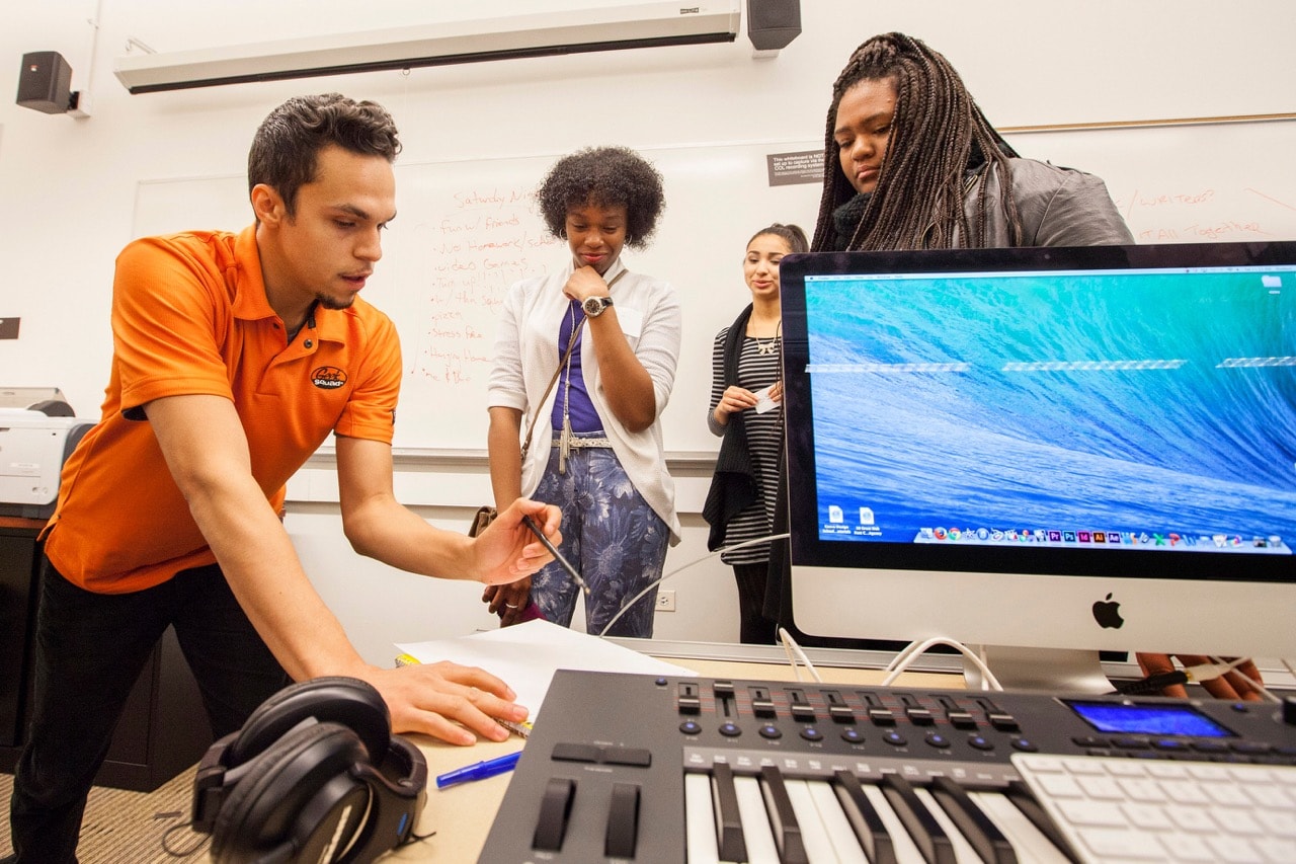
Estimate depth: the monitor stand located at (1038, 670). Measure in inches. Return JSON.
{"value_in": 26.5}
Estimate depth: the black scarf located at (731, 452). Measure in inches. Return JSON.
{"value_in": 72.9}
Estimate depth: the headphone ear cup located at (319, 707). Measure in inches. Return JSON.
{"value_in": 16.6}
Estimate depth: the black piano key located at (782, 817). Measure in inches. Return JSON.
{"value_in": 15.7}
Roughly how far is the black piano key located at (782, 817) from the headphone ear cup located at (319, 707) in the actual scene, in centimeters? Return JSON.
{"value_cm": 28.1}
